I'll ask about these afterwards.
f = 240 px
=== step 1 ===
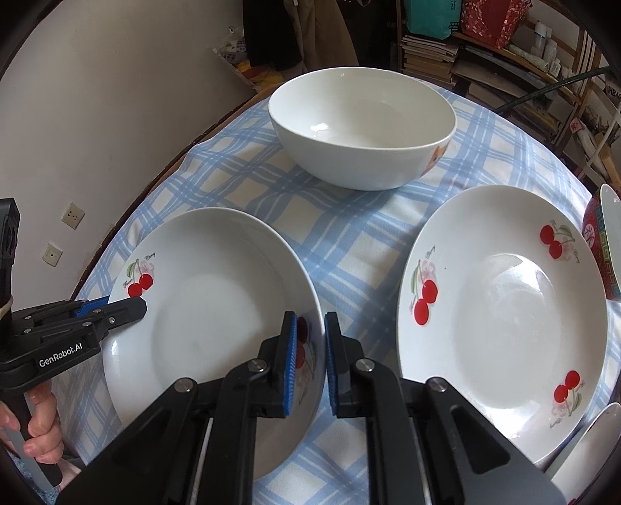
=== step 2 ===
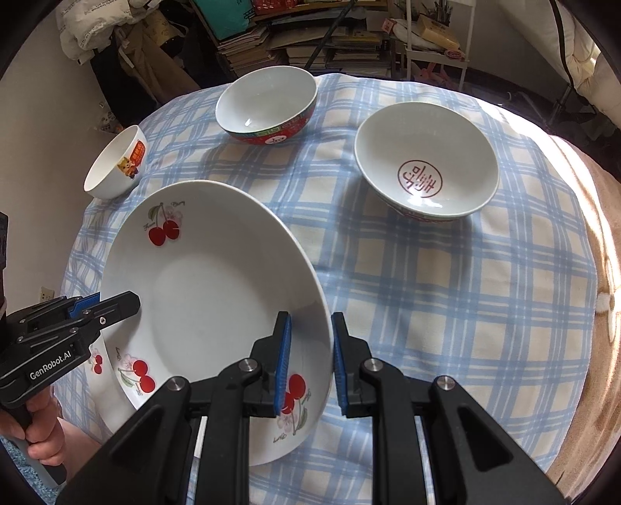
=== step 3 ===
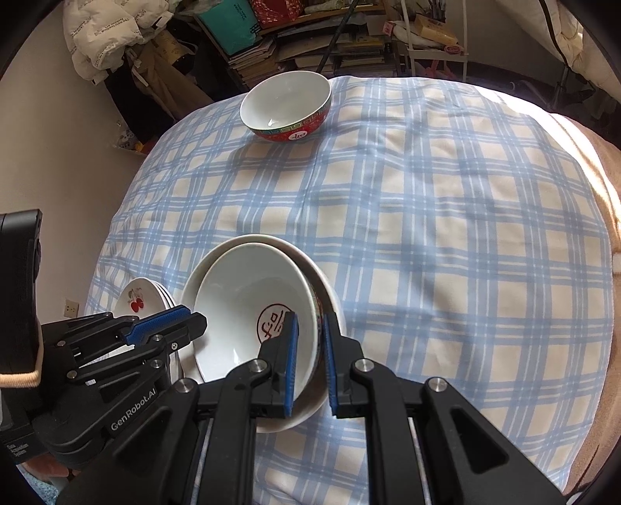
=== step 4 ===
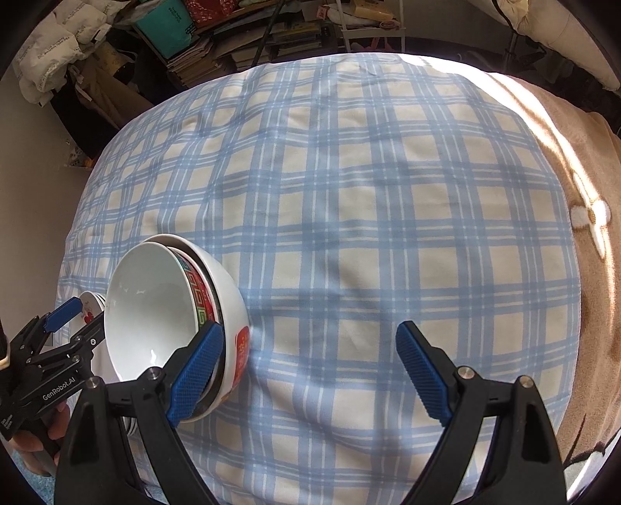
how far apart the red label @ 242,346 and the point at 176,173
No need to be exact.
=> 21 centimeters
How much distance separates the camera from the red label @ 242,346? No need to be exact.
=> 14 centimeters
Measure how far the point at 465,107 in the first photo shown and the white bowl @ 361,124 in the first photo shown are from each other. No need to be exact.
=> 16 centimeters
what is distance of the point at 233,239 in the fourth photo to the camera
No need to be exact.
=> 19 centimeters
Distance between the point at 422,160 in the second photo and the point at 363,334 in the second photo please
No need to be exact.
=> 16 centimeters
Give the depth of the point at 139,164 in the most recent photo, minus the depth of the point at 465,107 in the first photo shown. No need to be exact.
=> 7 centimeters
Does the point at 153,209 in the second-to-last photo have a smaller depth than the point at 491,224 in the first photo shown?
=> No
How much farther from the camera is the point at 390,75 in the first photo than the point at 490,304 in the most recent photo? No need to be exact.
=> 3 centimeters
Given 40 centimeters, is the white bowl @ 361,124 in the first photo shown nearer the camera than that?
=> Yes
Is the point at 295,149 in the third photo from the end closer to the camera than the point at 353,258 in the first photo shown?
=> No
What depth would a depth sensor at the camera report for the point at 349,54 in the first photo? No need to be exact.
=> 60 centimeters
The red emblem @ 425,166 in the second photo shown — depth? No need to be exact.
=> 19 centimeters
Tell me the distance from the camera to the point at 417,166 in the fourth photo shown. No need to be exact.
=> 17 centimeters
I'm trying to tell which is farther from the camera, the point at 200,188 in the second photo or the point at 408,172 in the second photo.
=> The point at 408,172 in the second photo
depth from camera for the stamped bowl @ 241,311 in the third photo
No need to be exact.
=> 16 centimeters
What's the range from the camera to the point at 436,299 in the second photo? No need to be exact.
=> 16 centimeters
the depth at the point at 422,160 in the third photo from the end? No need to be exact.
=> 19 centimeters
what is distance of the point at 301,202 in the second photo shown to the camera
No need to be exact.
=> 20 centimeters
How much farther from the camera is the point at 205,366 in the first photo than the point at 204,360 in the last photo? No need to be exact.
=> 5 centimeters
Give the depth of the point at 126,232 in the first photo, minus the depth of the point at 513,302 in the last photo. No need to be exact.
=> 10 centimeters
